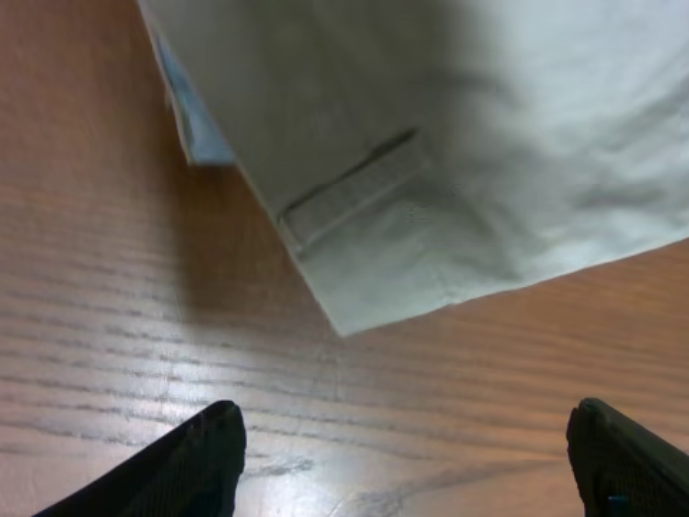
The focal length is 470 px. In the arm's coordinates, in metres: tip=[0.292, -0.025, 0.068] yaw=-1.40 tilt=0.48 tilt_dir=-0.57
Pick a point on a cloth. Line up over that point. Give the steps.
Cloth: at (485, 144)
Going straight down, the gripper lands at: (333, 329)
Error right in the picture ≈ 0.056 m
Error up in the picture ≈ 0.068 m
Picture right, in the arm's axes = (cos(yaw), sin(yaw)) = (cos(-1.40), sin(-1.40)) = (0.170, -0.985)
Picture up, in the arm's axes = (-sin(yaw), cos(yaw)) = (0.985, 0.170)
Move = error right * picture right + error up * picture up = 0.056 * (0.170, -0.985) + 0.068 * (0.985, 0.170) = (0.076, -0.044) m
Target = tip + move = (0.292, -0.025) + (0.076, -0.044) = (0.368, -0.069) m
Distance to move = sqrt(0.076^2 + (-0.044)^2) = 0.088 m
Lined up already (within 0.02 m)? 0.088 >= 0.02, so no
